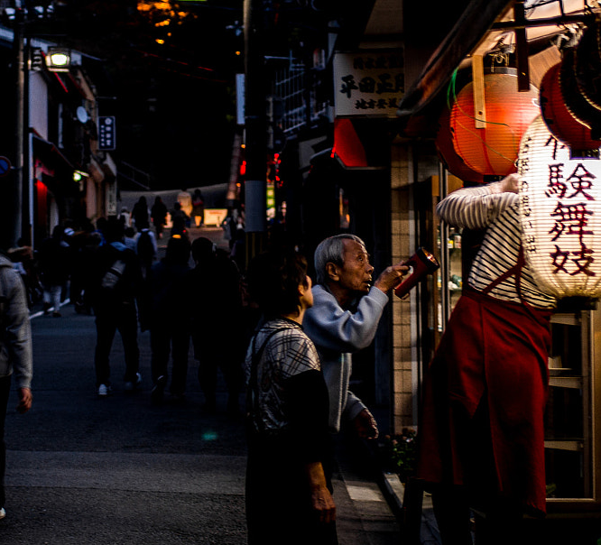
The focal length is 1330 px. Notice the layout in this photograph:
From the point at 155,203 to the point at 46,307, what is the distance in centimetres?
2912

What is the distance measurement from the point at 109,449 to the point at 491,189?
331 inches

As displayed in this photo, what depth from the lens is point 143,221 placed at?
59848 mm

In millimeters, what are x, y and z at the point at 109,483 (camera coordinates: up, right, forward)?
(-1947, -1752, 12701)

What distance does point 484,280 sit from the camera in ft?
23.7

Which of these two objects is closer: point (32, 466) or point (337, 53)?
point (32, 466)

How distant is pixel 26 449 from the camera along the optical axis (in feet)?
48.0

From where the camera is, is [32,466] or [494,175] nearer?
[494,175]

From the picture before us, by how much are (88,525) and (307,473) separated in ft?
15.3

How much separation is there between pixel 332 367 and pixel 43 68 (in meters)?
41.1

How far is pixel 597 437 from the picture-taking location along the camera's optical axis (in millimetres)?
8255

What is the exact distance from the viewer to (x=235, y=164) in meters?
66.8

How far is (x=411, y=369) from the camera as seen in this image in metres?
15.5

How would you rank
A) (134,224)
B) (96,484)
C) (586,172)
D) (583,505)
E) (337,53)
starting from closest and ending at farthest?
(586,172)
(583,505)
(96,484)
(337,53)
(134,224)

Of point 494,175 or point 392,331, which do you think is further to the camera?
point 392,331

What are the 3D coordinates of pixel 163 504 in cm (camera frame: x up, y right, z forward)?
(-200, -116, 1177)

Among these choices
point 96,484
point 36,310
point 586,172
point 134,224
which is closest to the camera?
point 586,172

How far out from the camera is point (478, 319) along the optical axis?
7140mm

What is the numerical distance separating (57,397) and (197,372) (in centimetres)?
565

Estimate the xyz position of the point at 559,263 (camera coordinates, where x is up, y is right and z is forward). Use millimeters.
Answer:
(48, 1352, 6878)

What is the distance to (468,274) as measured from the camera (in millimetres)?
7523

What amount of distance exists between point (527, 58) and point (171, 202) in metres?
66.7

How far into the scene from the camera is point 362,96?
50.9 feet
